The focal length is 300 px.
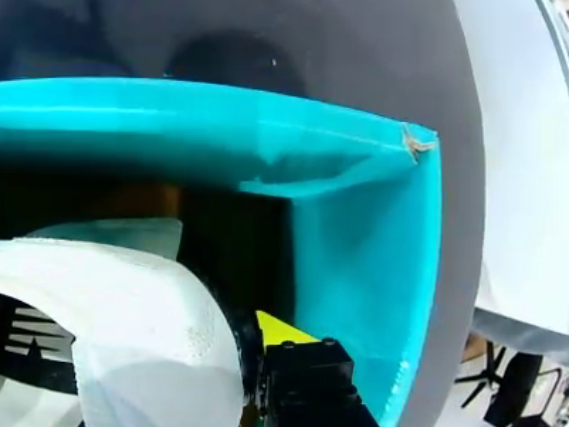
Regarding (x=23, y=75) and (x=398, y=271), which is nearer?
(x=398, y=271)

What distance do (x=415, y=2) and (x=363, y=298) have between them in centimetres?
33.4

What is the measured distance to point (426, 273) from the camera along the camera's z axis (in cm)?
7.5

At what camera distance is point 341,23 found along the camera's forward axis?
22.6cm

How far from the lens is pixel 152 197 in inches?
6.92

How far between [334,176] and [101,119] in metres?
0.080

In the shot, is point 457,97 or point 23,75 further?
point 457,97

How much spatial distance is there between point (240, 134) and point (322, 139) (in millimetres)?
20

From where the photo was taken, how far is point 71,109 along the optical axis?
0.167ft

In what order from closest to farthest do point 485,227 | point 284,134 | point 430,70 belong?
point 284,134 < point 430,70 < point 485,227

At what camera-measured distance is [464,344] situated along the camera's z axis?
28.0 cm

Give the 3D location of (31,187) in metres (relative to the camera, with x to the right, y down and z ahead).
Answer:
(-0.170, -0.016, 0.150)

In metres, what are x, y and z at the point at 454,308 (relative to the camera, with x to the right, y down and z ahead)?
(0.183, 0.099, 0.269)

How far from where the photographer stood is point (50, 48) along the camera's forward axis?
0.154m

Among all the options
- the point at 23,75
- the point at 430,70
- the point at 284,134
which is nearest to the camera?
the point at 284,134

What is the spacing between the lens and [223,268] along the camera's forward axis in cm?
19.1

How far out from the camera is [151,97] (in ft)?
0.182

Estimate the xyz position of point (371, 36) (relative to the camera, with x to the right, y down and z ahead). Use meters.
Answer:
(0.087, -0.159, 0.235)

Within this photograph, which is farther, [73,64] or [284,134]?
[73,64]

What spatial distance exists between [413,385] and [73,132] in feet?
1.121

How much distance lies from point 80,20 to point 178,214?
18.1 cm

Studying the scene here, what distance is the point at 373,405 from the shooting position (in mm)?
81
